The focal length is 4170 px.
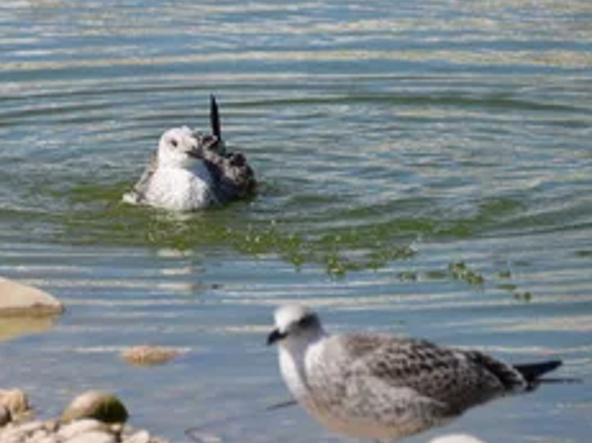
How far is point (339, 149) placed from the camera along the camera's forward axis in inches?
1363

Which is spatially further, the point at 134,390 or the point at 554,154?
the point at 554,154

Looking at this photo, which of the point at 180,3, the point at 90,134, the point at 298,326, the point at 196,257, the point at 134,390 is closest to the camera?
the point at 298,326

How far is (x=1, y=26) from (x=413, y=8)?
446cm

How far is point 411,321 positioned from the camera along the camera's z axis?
25.9m

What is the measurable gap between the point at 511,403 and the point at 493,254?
16.1 feet

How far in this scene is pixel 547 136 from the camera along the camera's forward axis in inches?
1363

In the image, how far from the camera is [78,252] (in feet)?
97.4

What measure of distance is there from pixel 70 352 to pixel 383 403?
580cm

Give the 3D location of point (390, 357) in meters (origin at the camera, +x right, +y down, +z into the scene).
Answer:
(0.45, 0.65, 20.04)

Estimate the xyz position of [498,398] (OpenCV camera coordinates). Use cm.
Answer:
(103, 90, 2131)

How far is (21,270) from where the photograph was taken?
2869 cm

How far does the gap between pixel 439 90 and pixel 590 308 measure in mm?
11802

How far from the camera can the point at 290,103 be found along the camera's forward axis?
37.7 meters

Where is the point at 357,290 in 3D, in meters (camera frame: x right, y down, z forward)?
(0.40, 0.45, 27.20)

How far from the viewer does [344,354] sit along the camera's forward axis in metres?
19.9

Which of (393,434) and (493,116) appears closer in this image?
(393,434)

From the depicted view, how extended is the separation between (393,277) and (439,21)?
631 inches

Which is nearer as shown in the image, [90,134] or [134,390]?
[134,390]

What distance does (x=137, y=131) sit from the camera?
36.3 m

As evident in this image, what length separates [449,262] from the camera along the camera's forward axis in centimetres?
2829

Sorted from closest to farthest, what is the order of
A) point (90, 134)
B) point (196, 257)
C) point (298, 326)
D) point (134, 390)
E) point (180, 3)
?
point (298, 326), point (134, 390), point (196, 257), point (90, 134), point (180, 3)

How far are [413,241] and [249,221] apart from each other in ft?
6.55
